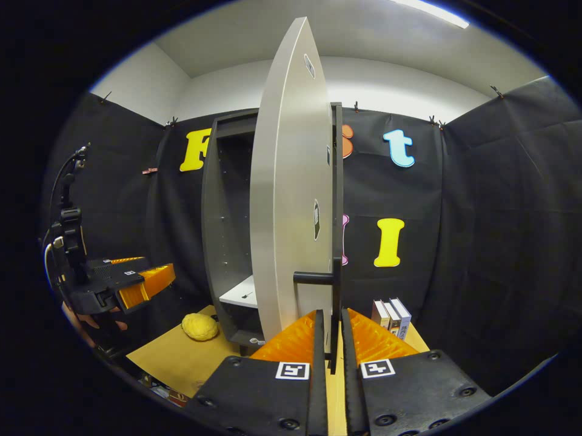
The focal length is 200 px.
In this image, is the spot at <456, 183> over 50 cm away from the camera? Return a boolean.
True
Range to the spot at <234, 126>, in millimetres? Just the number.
463
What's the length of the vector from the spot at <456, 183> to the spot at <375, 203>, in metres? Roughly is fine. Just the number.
0.44
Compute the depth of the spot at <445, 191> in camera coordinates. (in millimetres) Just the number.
757
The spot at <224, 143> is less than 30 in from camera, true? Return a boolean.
True
